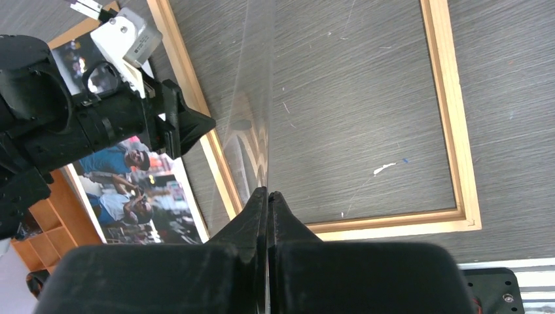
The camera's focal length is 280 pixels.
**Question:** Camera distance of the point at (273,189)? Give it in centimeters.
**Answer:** 43.4 centimeters

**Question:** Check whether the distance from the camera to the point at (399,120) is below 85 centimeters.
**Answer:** Yep

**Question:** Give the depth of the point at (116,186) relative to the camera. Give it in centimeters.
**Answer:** 55.5 centimeters

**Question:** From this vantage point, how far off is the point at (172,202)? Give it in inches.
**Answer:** 20.2 inches

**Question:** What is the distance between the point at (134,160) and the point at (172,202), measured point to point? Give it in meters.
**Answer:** 0.103 meters

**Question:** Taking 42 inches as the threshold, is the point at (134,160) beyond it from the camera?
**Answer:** Nope

